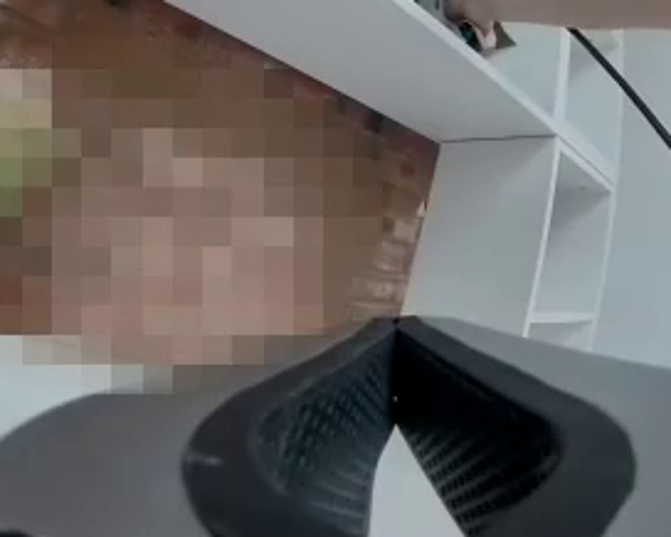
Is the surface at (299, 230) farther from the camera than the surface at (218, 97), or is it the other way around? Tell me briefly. Probably the surface at (299, 230).
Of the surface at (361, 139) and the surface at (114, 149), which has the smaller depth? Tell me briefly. Closer: the surface at (114, 149)
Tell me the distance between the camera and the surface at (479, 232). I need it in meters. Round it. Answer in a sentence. I'd estimate 0.55 meters.
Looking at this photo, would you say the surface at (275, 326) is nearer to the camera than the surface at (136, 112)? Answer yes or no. no
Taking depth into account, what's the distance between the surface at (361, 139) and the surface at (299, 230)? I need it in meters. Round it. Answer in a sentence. The distance is about 0.20 meters.
